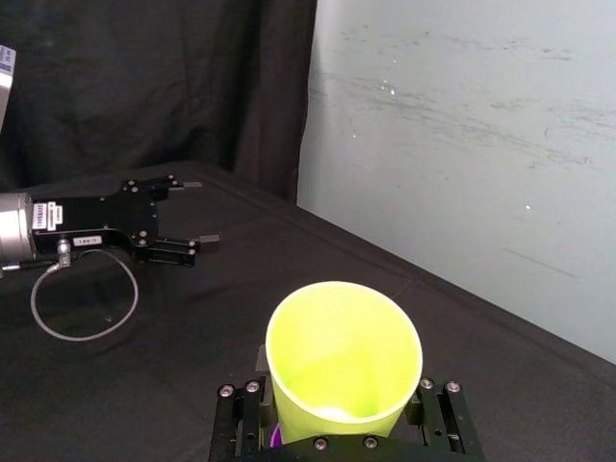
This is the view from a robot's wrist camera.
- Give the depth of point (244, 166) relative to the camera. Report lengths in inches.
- ~36.2 in
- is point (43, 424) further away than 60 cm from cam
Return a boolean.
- false
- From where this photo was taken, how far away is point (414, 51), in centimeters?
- ~71.4 cm
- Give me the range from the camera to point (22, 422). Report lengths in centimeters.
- ~29.1 cm
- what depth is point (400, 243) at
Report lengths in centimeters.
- ~86.7 cm
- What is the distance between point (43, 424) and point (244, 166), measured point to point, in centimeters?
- ~70.5 cm
